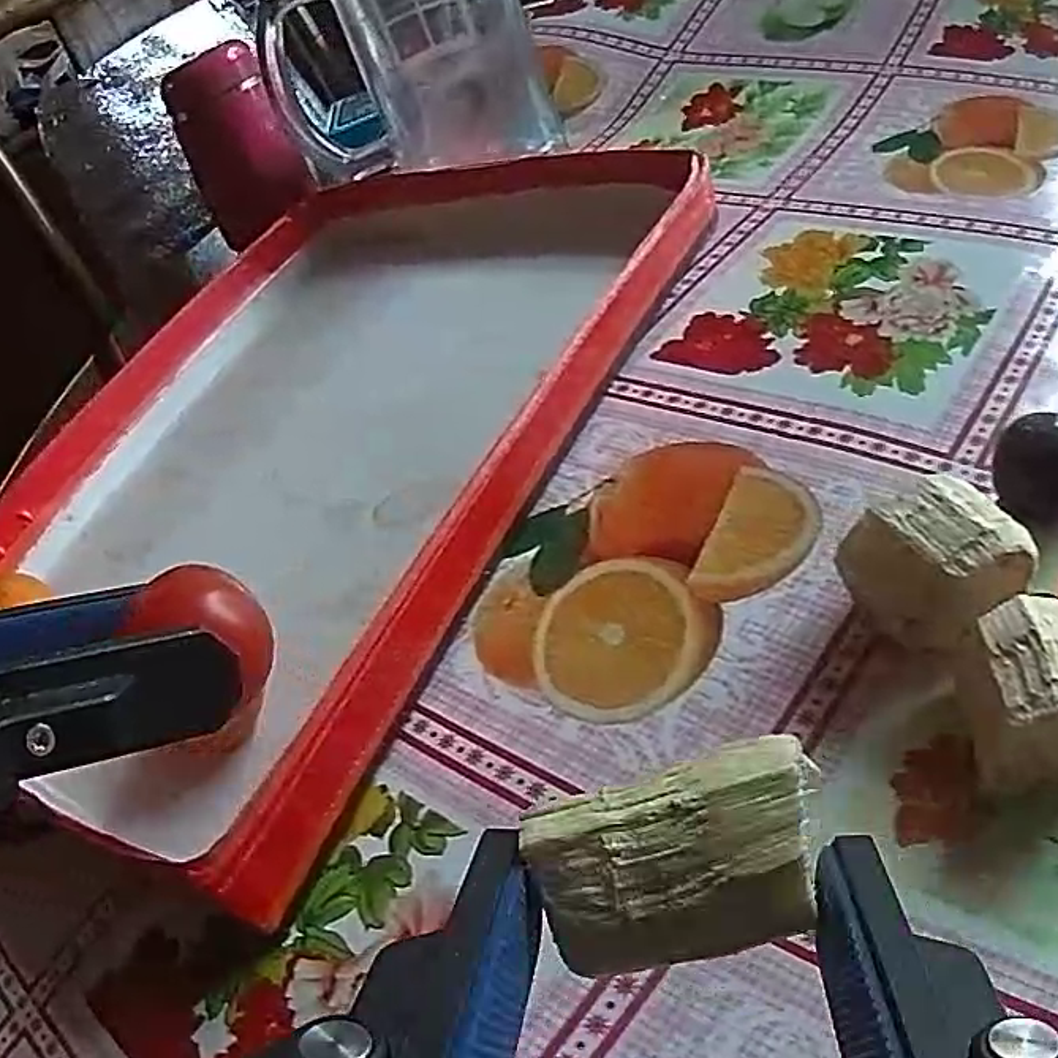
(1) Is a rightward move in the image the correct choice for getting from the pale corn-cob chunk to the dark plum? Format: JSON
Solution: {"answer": "yes"}
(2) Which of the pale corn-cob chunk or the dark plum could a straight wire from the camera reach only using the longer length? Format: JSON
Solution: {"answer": "the dark plum"}
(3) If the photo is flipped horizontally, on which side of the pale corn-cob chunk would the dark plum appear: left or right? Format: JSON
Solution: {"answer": "left"}
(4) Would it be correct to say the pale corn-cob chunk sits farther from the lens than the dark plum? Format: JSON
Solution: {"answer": "no"}
